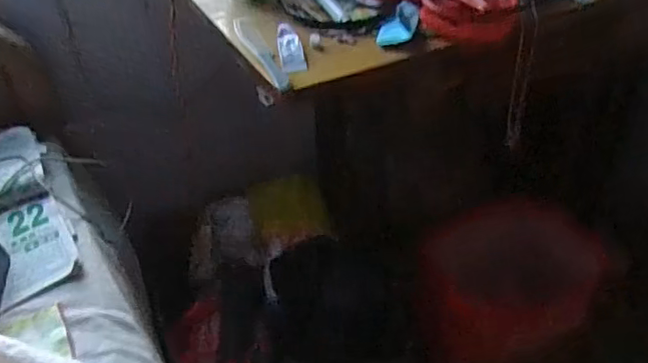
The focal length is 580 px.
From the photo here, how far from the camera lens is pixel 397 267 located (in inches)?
40.61

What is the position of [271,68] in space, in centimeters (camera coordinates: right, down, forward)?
(-5.1, -11.1, 57.8)

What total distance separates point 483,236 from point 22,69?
79.7cm

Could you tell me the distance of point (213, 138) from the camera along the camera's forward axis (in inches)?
40.30

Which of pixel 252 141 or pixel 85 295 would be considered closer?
pixel 85 295

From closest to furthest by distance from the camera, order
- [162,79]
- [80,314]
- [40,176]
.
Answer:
[80,314]
[40,176]
[162,79]

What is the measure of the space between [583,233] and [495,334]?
9.88 inches

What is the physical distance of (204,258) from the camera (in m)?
1.022

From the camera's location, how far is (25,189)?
732 millimetres

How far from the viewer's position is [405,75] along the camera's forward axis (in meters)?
0.997

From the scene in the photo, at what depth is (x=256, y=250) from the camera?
3.370 feet

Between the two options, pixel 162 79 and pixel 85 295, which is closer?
pixel 85 295

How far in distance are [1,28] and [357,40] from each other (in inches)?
21.32

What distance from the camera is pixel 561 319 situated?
41.01 inches

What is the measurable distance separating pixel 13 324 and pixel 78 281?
0.075 meters

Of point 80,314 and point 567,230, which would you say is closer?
point 80,314

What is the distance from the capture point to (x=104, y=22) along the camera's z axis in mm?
916

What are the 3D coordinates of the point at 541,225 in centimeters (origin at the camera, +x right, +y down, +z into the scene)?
(40.0, 8.1, 105.1)

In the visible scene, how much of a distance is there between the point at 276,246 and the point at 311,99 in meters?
0.266

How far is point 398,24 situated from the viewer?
0.604m

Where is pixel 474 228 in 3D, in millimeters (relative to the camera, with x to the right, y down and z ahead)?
(274, 86, 1048)

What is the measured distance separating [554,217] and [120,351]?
79.0 centimetres

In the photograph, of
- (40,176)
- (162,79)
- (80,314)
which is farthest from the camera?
(162,79)
